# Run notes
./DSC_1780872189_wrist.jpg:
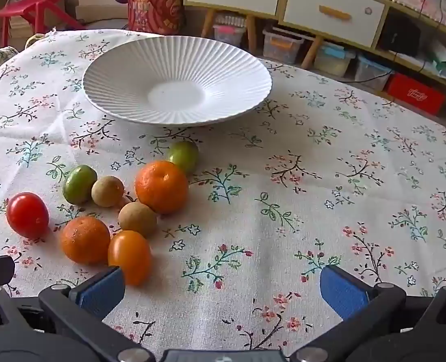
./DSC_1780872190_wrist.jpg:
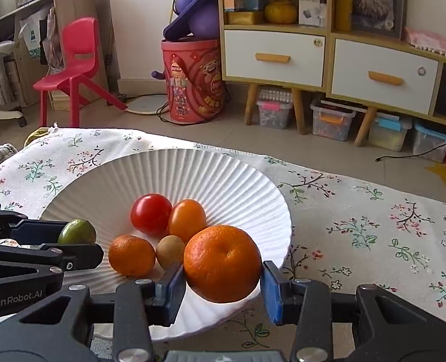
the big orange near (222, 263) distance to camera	124 millimetres
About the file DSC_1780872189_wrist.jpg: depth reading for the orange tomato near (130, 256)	181 millimetres
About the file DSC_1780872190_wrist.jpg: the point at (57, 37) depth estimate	1256 millimetres
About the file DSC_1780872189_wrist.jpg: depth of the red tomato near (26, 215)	187 millimetres
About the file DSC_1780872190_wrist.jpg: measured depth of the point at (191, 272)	126 millimetres
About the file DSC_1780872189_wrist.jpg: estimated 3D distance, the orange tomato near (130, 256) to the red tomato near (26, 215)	88 millimetres
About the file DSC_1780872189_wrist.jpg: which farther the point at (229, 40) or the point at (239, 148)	The point at (229, 40)
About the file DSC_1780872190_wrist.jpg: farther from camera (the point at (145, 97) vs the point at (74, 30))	The point at (145, 97)
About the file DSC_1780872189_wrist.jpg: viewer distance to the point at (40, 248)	197 millimetres
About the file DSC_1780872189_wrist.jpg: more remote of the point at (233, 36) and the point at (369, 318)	The point at (233, 36)
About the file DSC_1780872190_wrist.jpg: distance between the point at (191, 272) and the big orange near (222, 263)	14 millimetres
